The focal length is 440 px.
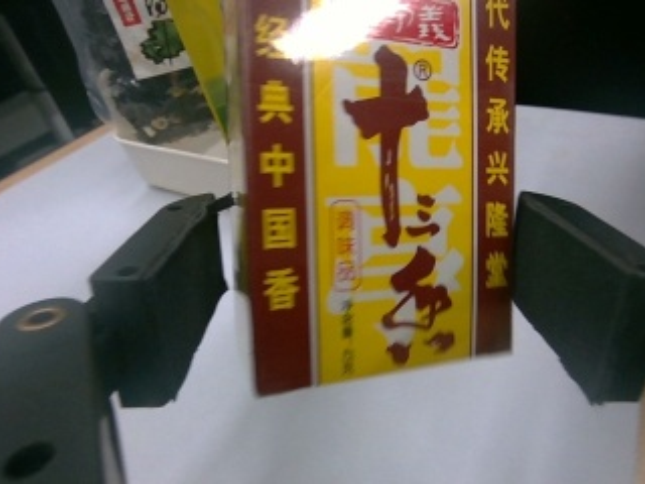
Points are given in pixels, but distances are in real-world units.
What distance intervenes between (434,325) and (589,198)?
254 millimetres

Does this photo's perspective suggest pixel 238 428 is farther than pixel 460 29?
Yes

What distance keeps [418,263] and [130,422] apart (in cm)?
18.6

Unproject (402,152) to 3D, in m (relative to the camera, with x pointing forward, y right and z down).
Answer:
(0.089, 0.016, -0.018)

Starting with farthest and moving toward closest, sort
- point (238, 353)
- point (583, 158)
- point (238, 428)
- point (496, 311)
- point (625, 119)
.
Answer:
point (625, 119) > point (583, 158) > point (238, 353) > point (238, 428) > point (496, 311)

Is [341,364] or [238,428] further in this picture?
[238,428]

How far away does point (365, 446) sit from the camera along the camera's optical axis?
18.5 centimetres

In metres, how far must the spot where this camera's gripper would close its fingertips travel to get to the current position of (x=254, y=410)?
0.13

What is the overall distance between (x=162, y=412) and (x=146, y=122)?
0.23 metres

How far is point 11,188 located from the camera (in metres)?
0.42

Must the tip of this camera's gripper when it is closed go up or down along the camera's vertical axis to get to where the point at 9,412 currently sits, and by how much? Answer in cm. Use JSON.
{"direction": "down", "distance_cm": 1.8}

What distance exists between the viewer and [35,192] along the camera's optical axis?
1.334 feet

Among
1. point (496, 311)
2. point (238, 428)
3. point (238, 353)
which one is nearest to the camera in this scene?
point (496, 311)

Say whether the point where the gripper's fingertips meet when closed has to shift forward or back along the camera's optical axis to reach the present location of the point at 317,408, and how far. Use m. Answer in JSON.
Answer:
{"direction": "forward", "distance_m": 0.090}

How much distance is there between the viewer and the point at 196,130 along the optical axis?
0.36 meters

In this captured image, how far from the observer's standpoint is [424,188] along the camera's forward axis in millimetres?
89

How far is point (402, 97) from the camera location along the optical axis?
3.47 inches

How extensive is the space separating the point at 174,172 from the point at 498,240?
0.29 meters

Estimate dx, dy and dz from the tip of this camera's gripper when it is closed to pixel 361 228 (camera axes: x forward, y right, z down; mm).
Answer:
(-26, -6, -5)

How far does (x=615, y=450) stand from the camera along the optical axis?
0.17 meters

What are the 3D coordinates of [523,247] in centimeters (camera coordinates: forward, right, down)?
(9.3, 4.4, 0.1)

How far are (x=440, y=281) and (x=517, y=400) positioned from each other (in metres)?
0.13

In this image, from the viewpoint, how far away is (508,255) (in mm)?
95

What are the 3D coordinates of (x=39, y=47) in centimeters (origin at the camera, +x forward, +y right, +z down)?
(156.2, -99.2, -68.3)

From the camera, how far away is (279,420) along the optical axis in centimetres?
20.0

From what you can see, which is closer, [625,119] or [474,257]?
[474,257]
